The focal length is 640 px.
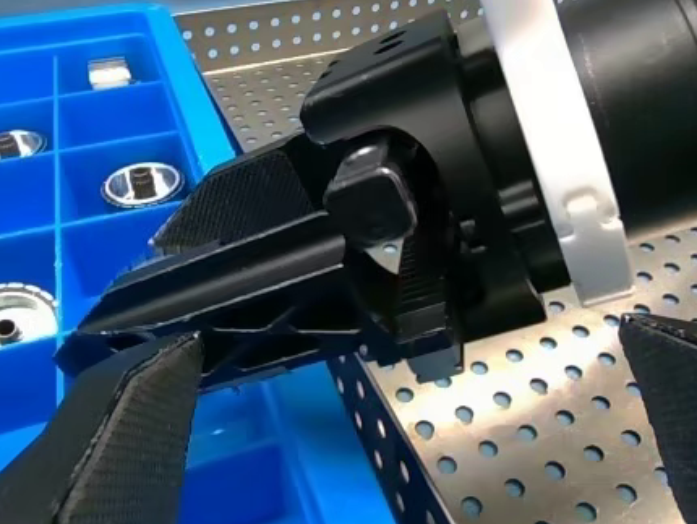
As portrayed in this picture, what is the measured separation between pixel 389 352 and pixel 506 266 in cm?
2.6

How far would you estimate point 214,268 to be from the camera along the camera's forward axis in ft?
0.396

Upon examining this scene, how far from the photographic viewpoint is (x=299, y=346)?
4.62 inches

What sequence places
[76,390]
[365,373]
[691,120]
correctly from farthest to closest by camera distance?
[365,373]
[691,120]
[76,390]

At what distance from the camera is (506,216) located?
0.109m

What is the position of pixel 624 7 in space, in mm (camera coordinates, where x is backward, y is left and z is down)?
(-108, -47, -43)

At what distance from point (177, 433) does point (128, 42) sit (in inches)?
12.16

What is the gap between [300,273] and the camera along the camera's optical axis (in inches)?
4.32

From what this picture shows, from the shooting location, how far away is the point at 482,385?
25.3 cm

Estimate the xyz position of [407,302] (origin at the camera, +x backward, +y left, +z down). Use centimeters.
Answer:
(-11.4, -1.1, 0.7)

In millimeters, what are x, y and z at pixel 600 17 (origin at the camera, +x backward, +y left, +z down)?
(-109, -43, -42)

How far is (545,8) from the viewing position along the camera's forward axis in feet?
0.309

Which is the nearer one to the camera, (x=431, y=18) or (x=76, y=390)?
(x=76, y=390)

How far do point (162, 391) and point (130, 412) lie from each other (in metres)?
0.011

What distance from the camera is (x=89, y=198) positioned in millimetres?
270

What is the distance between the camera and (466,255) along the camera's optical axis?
115mm

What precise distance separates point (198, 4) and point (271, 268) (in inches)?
18.85

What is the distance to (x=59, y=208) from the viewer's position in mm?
230

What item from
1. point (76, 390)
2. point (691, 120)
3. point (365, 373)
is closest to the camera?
point (76, 390)

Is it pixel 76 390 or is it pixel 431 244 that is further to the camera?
pixel 431 244

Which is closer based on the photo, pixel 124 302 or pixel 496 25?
pixel 496 25

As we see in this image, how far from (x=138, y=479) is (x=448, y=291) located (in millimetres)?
61
